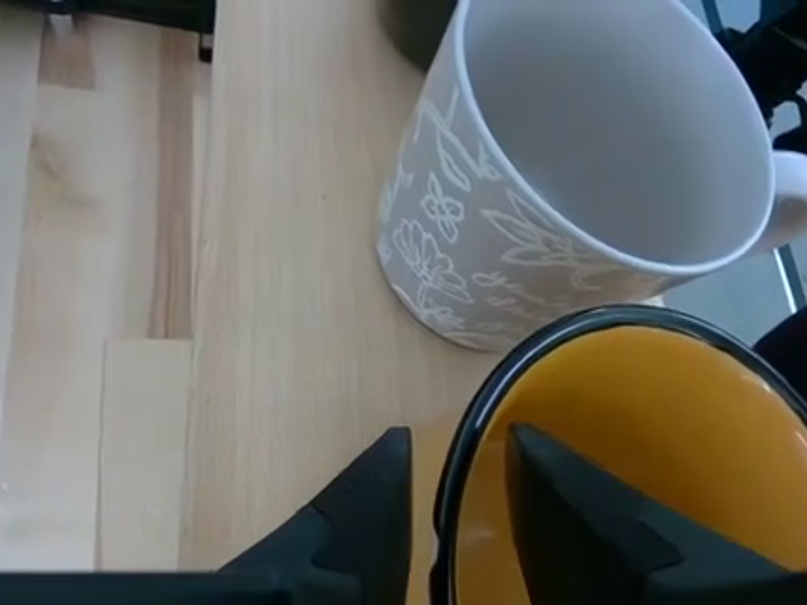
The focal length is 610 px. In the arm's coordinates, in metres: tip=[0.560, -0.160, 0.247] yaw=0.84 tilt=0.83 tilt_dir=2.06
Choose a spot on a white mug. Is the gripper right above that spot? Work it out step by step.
White mug: at (564, 170)
Where the gripper would land: (259, 558)
Offset right in the picture ~ 0.066 m
Offset up in the picture ~ 0.114 m
Picture right, in the arm's axes = (cos(yaw), sin(yaw)) = (cos(0.84), sin(0.84)) = (0.667, 0.745)
Picture up, in the arm's axes = (-sin(yaw), cos(yaw)) = (-0.745, 0.667)
Move = offset right * picture right + offset up * picture up = 0.066 * (0.667, 0.745) + 0.114 * (-0.745, 0.667) = (-0.041, 0.125) m
Target = tip + move = (0.560, -0.160) + (-0.041, 0.125) = (0.519, -0.035) m
Distance to move = sqrt((-0.041)**2 + 0.125**2) = 0.132 m
Lined up (within 0.02 m)? 0.132 >= 0.02, so no
